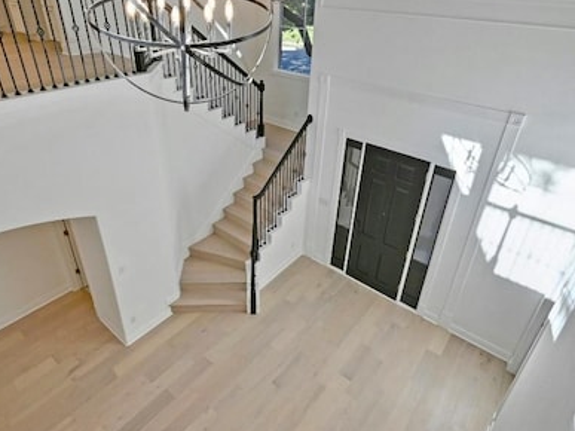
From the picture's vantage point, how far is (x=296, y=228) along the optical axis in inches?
238

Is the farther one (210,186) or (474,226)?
(210,186)

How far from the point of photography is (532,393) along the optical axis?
2.87 m

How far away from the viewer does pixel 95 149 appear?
385 centimetres

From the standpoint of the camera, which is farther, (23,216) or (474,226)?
(474,226)

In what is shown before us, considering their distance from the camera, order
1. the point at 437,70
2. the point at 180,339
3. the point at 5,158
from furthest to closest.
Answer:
the point at 180,339 > the point at 437,70 > the point at 5,158

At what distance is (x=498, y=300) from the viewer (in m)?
4.66

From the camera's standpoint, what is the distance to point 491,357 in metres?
4.96

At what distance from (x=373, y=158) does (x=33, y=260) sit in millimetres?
4888

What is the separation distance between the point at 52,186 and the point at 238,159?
2.94m

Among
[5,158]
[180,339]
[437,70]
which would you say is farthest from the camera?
[180,339]

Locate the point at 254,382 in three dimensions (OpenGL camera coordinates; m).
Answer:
(-0.38, -1.88, -4.60)

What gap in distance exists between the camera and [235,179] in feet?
20.3

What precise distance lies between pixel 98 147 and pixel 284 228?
2.82 m

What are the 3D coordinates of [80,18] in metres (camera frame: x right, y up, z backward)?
(-2.71, 2.59, -4.81)

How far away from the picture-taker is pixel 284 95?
712cm

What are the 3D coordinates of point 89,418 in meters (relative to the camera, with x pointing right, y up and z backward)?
(-2.09, -2.11, -4.24)

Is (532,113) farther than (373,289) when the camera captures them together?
No

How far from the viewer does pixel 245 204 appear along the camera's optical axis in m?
6.00

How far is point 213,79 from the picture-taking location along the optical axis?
5.71m

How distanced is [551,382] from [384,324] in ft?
9.59

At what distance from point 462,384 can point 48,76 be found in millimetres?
5644

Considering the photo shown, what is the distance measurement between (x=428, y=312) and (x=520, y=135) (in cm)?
259
